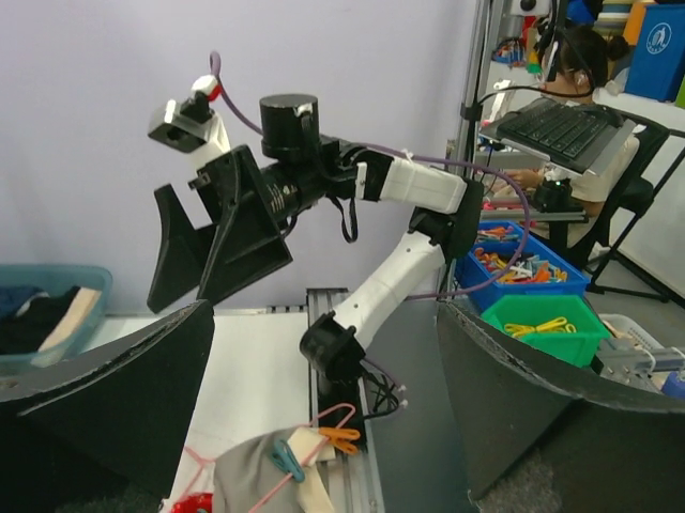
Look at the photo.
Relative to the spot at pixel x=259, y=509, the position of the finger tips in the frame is higher.
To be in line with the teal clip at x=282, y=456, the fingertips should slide 7 centimetres left.
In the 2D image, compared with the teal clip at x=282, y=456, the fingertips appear higher.
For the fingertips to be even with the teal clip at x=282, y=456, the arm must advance 6 centimetres.
